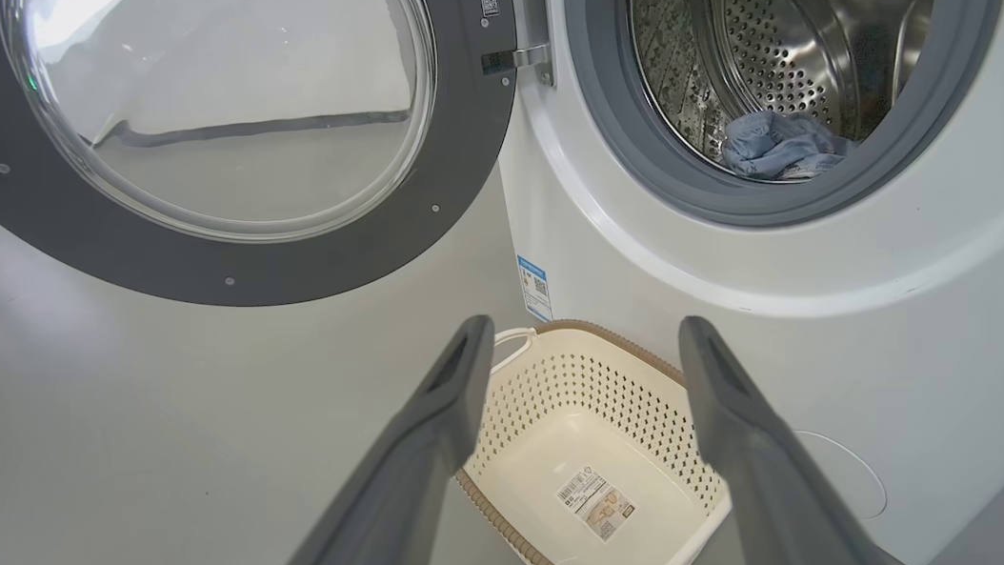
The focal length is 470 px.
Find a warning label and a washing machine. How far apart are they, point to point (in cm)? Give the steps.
Warning label: pixel (594, 500), depth ≈ 48.7 cm
Washing machine: pixel (260, 81), depth ≈ 33.4 cm
Offset across the image ≈ 46.3 cm
Depth offset = 48.7 − 33.4 = 15.3 cm
Straight-line distance = √(offset across the image² + depth offset²) = √(46.3² + 15.3²) = 48.8 cm
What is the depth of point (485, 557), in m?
0.45
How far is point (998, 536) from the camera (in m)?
0.42
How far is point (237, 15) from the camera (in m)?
0.31
